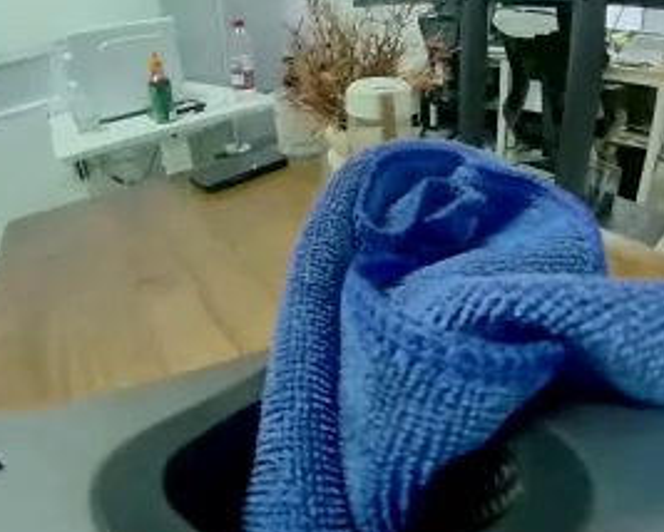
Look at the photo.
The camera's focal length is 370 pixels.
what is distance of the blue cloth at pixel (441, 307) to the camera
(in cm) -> approximately 7.2 centimetres
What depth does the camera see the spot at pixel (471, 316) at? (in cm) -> approximately 7.0 centimetres
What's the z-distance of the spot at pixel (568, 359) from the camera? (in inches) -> approximately 2.8 inches
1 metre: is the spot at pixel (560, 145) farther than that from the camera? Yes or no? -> no
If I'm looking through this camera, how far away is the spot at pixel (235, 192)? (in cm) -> approximately 52.5 centimetres
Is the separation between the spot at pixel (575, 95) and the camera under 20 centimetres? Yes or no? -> no
